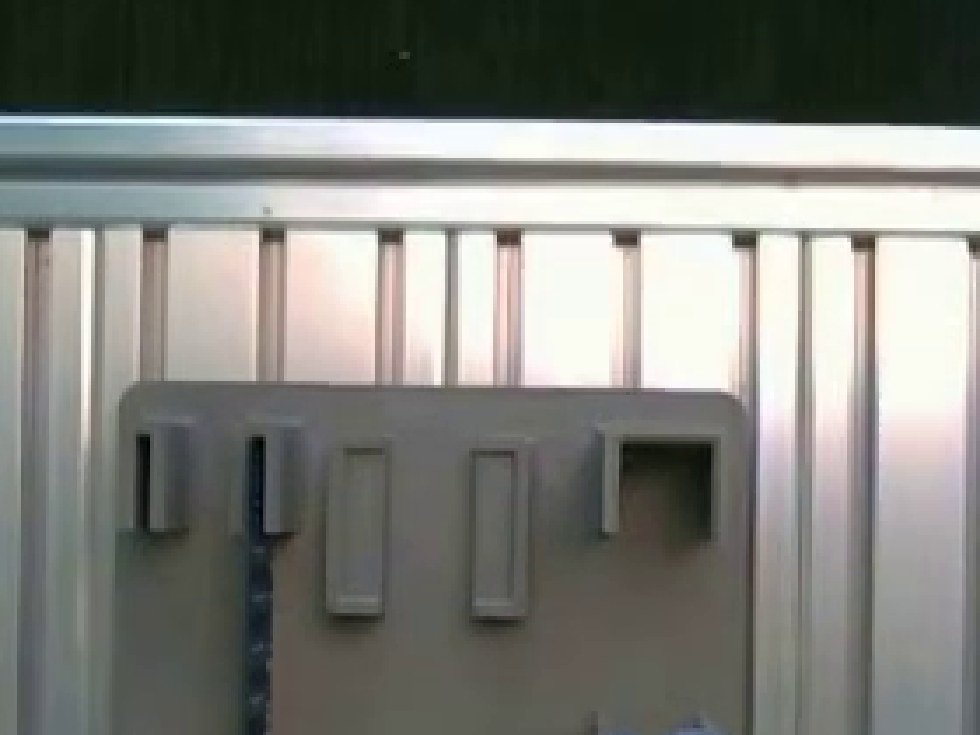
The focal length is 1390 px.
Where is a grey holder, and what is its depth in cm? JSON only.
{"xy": [386, 593], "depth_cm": 45.1}
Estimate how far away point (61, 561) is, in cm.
46.1
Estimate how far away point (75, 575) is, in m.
0.461
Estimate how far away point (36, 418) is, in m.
0.461
